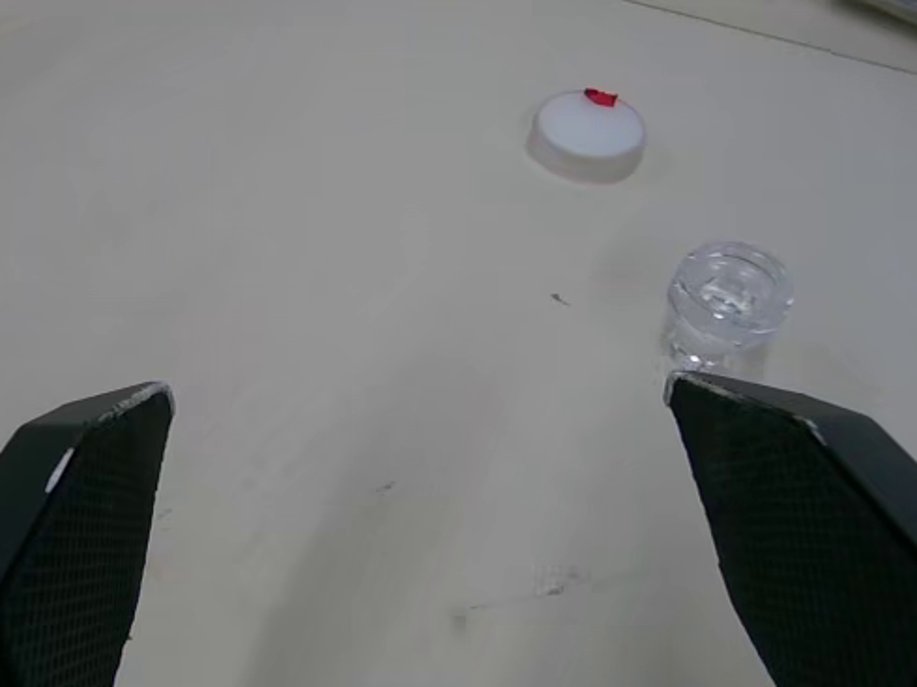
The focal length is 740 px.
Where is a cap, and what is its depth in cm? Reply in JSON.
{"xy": [586, 131], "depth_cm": 24.6}
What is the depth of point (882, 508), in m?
0.06
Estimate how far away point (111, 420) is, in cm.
7.9
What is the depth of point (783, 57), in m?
0.29
